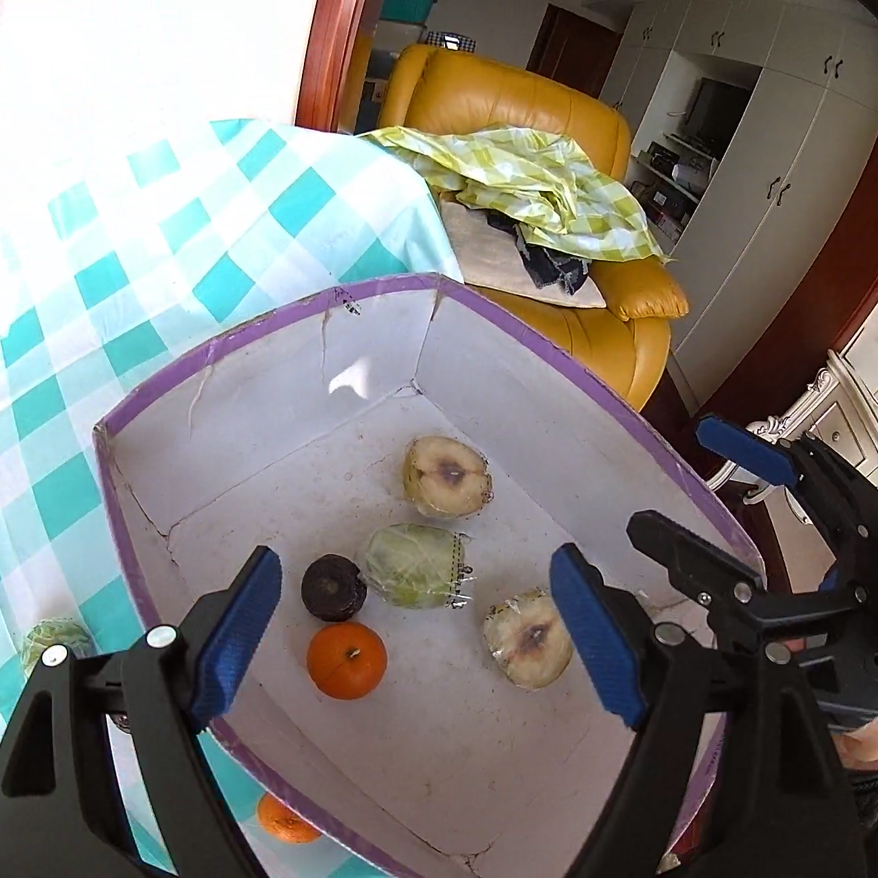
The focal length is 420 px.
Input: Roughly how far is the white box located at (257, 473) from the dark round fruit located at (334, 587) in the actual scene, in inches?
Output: 4 in
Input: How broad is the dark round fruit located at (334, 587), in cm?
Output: 4 cm
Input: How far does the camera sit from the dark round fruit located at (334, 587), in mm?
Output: 242 mm
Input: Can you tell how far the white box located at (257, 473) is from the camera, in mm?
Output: 292 mm
